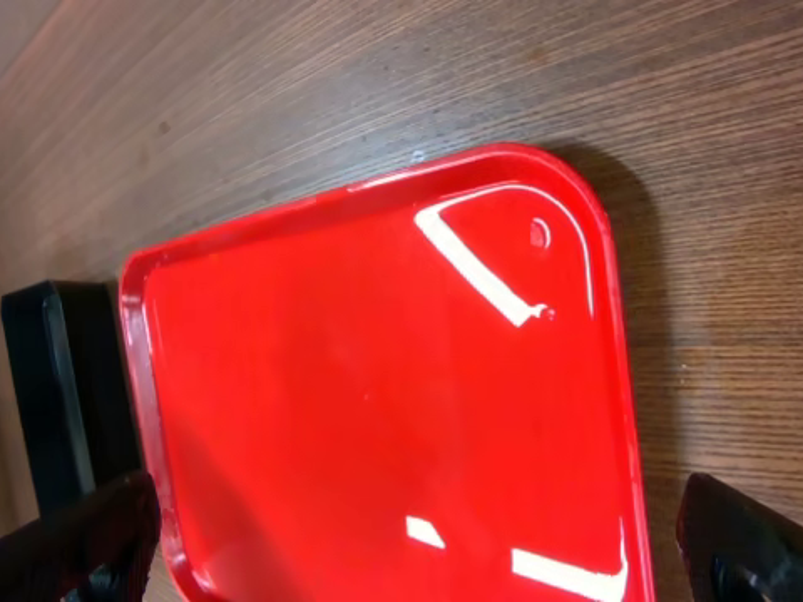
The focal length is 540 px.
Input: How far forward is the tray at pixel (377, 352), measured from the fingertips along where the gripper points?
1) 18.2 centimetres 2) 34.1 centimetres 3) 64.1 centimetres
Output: 1
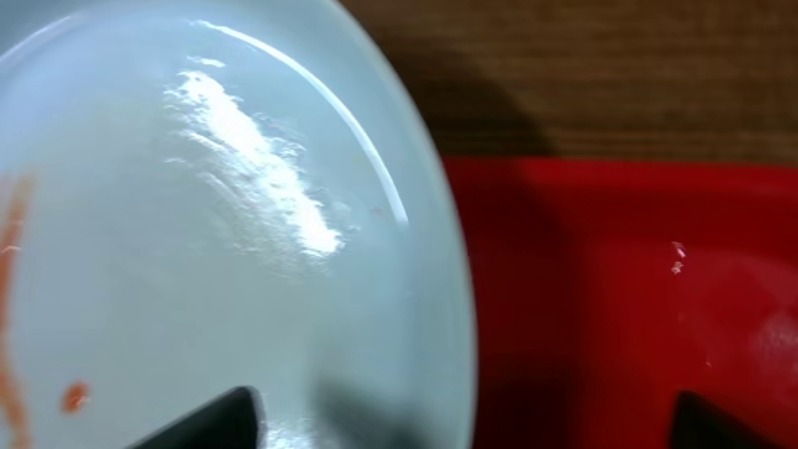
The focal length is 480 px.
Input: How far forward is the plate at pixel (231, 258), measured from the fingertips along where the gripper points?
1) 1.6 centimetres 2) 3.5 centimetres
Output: 2
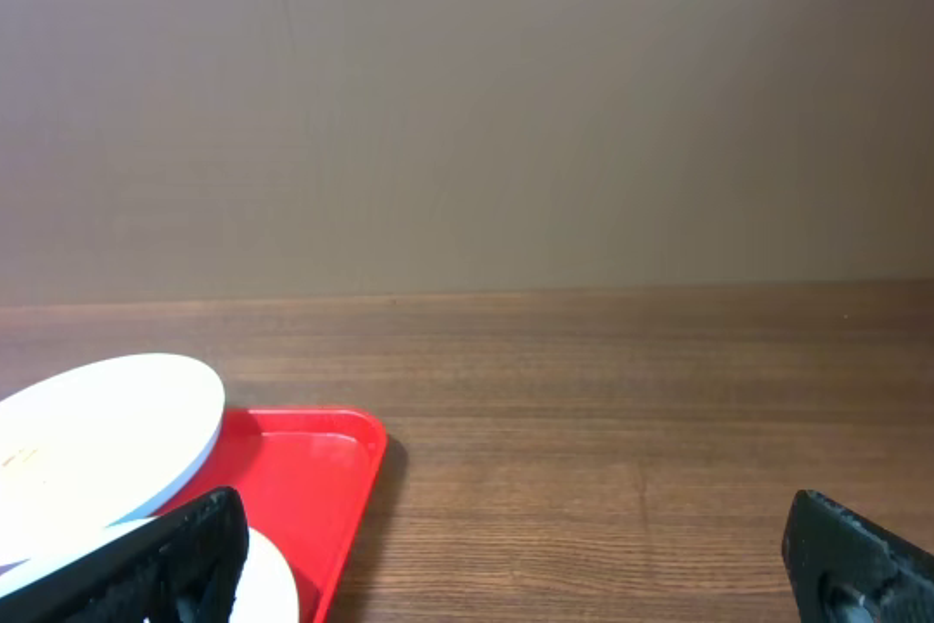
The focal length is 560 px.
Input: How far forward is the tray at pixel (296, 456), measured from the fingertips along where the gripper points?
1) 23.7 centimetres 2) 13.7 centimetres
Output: 1
